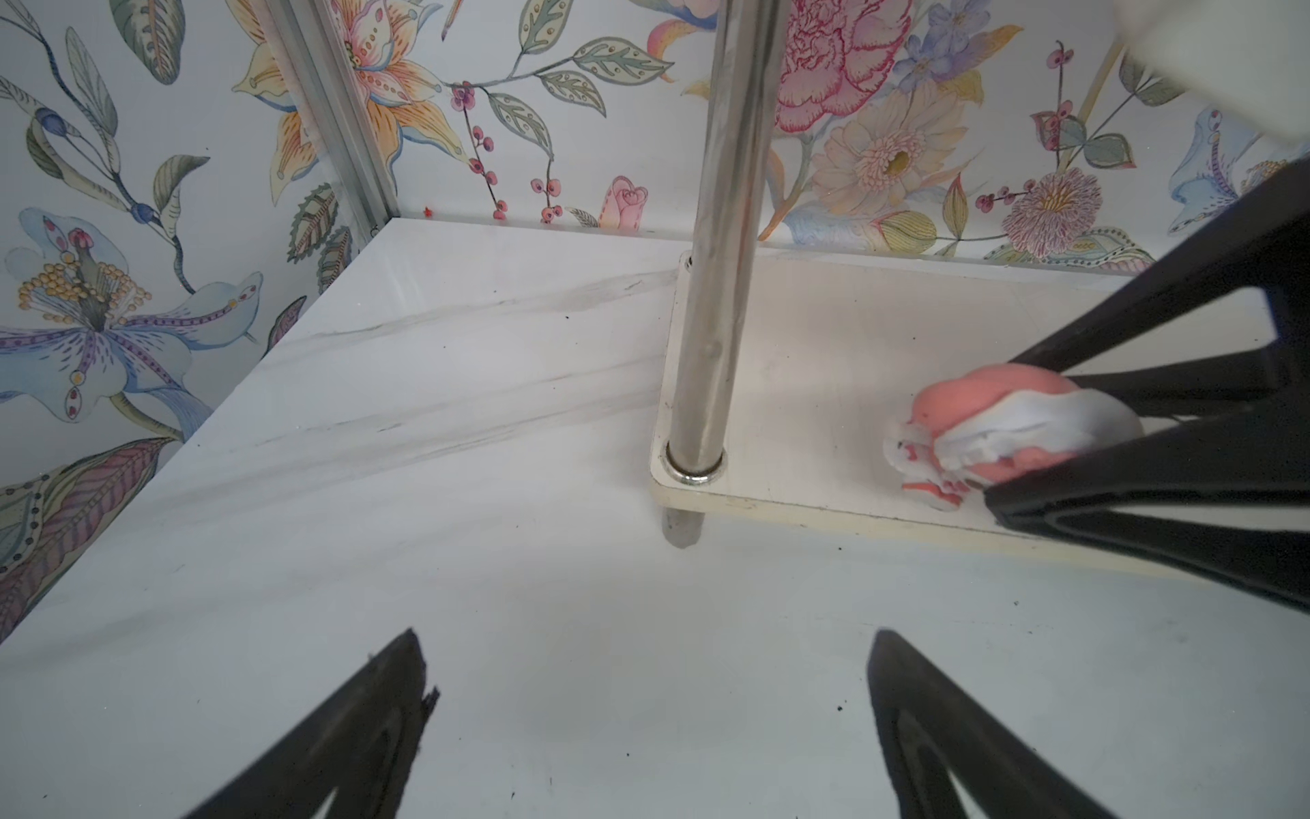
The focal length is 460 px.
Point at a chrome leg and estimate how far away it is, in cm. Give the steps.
Location: (708, 282)
Edges: (694, 236), (756, 244)
Span in the image = sqrt((756 - 694)^2 + (244 - 236)^2) = 63 px
Real span ≈ 2.0 cm
Distance = focal length * real span / span in the image = 460 * 2.0 / 63 = 14.6 cm
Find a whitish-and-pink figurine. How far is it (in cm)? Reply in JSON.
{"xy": [1008, 419], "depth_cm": 12.0}
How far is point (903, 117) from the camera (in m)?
0.436
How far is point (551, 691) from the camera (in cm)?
21.3
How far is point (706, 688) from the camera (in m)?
0.215
